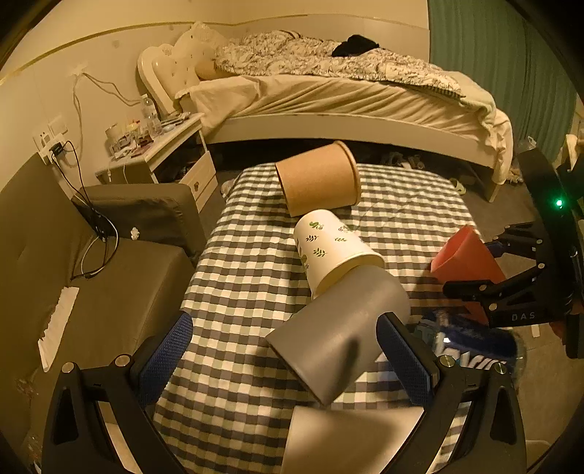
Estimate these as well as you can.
1. The spot at (x=313, y=185): less than 0.2 m from camera? (Y/N)
N
2. The spot at (x=443, y=183): less than 0.57 m from camera? (Y/N)
Y
3. The spot at (x=382, y=128): less than 1.2 m from camera? (Y/N)
Y
